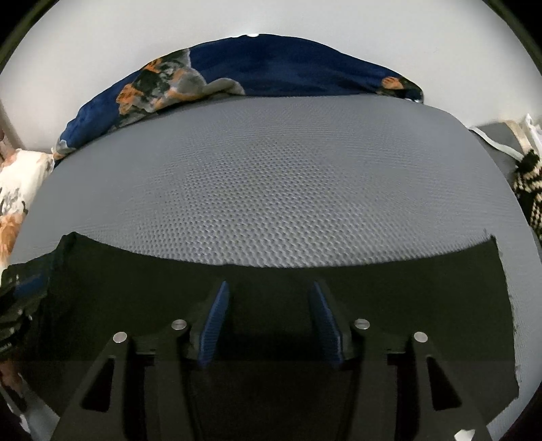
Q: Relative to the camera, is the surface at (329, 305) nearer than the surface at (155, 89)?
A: yes
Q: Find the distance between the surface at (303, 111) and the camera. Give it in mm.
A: 277 mm
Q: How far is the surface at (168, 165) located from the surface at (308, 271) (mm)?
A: 221 mm
